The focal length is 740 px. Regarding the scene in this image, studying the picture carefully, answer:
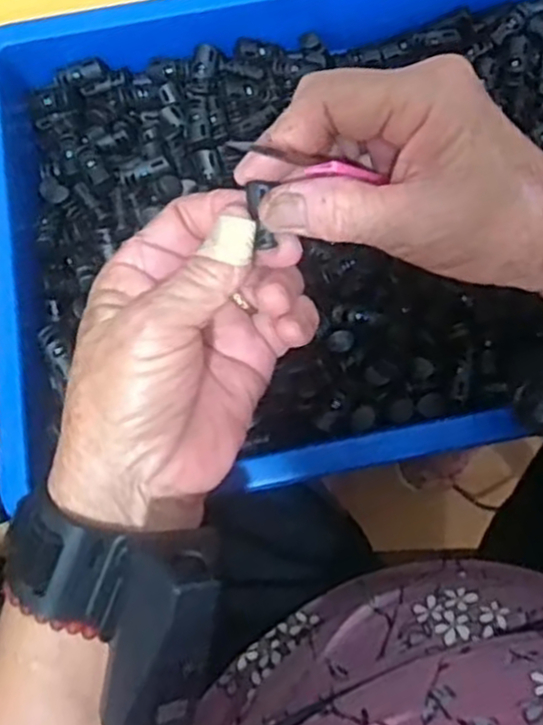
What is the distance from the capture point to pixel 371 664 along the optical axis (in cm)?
40.7

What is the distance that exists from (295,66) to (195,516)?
23.7 cm

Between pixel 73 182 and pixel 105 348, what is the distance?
0.14 meters

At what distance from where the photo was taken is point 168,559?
0.26 meters

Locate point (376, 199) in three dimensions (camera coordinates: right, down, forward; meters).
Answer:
(0.039, -0.061, 0.259)

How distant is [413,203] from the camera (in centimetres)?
25.5

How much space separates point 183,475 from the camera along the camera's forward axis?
0.30 m

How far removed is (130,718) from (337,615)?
19.6 centimetres

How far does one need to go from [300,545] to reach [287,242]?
27.8 centimetres

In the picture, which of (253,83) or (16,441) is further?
(253,83)

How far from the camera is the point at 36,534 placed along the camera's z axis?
0.29 meters

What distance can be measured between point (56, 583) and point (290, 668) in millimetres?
193

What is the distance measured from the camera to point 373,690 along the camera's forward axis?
378mm

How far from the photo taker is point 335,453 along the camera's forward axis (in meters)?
0.34

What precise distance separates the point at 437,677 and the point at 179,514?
15.3cm

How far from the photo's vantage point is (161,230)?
12.28 inches

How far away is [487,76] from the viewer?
1.257ft

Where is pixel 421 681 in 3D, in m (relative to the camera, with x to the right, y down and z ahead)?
(0.070, 0.138, 0.371)

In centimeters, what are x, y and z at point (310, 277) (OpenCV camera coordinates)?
(1.9, -4.5, 35.6)
